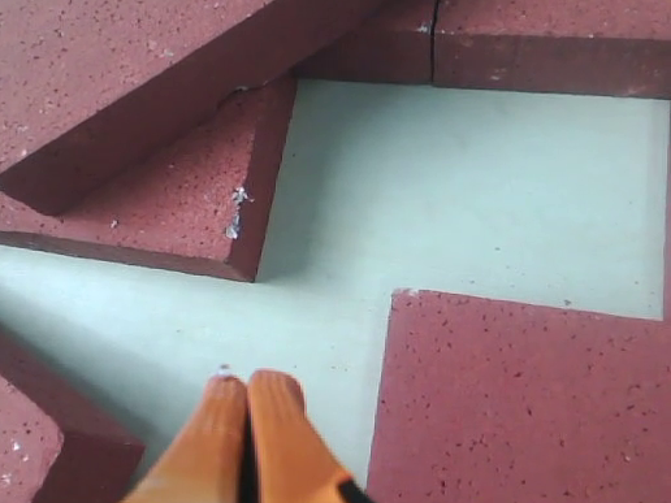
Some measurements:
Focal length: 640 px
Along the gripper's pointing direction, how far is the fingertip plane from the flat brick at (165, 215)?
About 19.3cm along the axis.

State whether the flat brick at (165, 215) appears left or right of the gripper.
I'd say left.

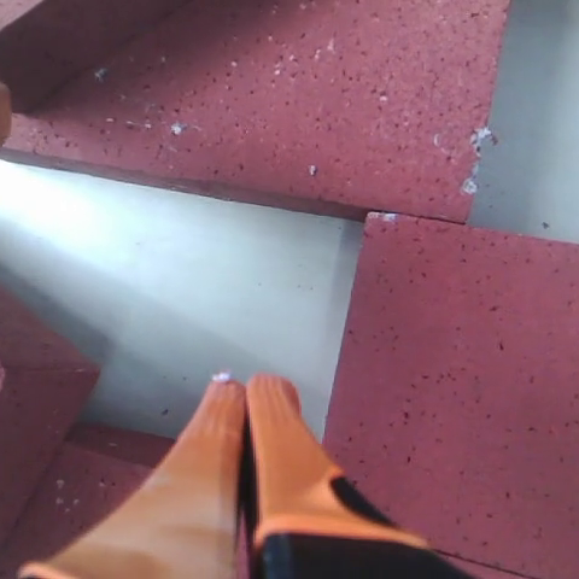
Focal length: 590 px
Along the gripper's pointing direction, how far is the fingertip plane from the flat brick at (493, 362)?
About 8.9cm along the axis.

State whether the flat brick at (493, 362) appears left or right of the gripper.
I'd say right.

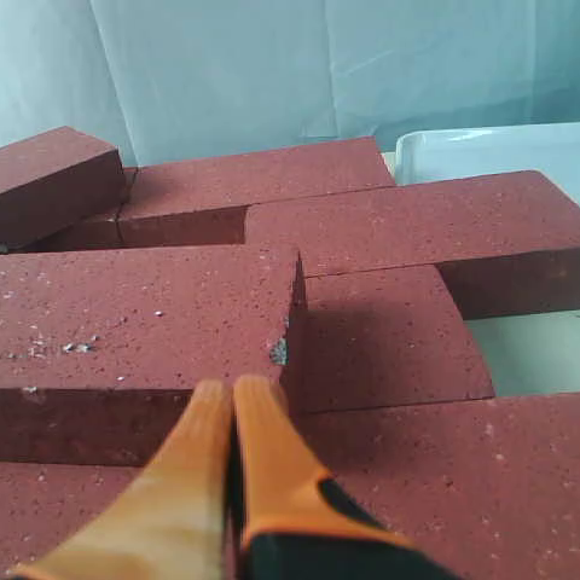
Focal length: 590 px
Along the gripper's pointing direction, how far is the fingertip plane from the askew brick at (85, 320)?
About 17.2cm along the axis.

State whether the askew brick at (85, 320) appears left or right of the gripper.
I'd say left.

